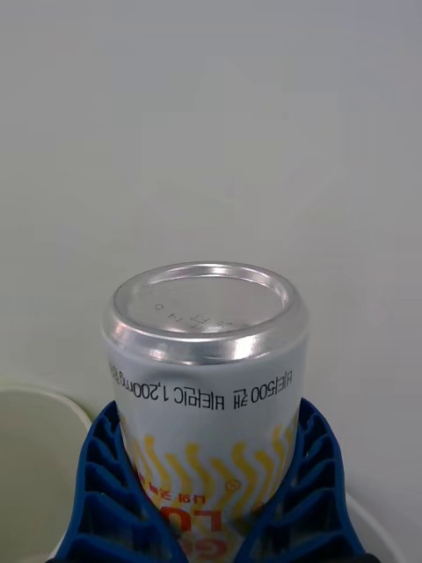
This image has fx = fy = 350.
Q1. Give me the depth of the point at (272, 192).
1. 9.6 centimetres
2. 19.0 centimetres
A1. 2.

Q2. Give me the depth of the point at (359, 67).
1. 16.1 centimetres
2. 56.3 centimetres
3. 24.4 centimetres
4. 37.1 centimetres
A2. 1.

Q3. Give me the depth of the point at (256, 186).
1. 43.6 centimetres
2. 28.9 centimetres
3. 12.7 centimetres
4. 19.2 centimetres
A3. 4.

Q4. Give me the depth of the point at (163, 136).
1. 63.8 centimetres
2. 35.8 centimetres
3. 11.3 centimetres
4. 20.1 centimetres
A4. 4.

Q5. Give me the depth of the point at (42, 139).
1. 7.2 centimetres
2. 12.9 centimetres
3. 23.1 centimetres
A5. 3.

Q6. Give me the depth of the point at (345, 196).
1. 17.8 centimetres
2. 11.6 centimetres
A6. 1.

